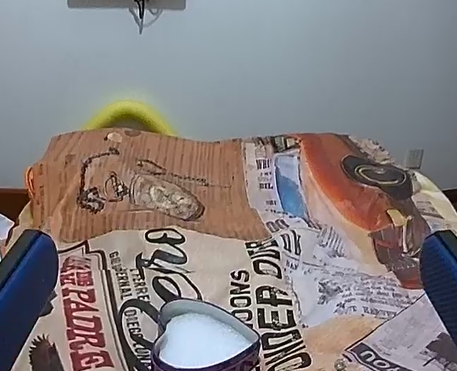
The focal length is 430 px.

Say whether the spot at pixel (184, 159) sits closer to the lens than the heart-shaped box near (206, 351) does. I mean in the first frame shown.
no
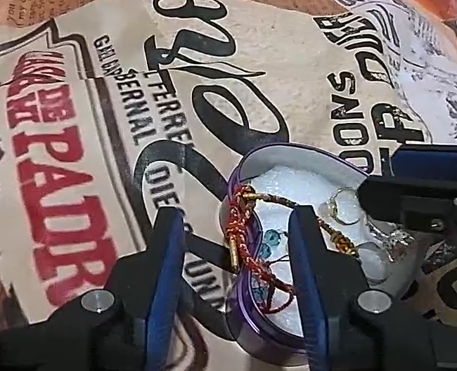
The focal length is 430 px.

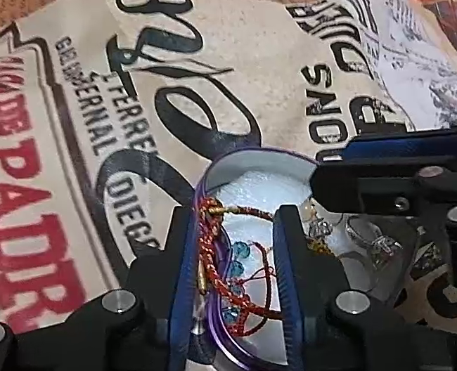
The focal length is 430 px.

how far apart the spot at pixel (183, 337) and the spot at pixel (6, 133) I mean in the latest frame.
16.3 centimeters
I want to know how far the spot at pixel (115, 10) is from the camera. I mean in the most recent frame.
29.5 centimeters
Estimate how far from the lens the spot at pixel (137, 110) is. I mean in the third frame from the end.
149.2 centimeters
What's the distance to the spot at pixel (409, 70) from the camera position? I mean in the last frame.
30.7 centimeters
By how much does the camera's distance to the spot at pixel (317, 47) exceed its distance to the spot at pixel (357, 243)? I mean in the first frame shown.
87.1 centimeters
